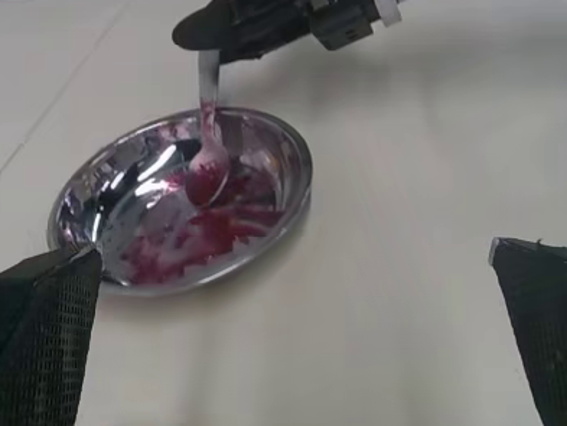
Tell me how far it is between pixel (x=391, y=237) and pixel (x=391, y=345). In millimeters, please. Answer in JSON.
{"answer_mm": 59}
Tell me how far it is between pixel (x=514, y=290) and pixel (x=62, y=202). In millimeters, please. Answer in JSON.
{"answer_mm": 257}
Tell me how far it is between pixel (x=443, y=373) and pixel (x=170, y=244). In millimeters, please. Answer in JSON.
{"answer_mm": 145}
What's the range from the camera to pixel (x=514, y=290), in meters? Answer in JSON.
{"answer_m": 0.096}
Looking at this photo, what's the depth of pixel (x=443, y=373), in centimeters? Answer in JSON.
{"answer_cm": 21.9}
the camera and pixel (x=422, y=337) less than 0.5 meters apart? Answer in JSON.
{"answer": true}
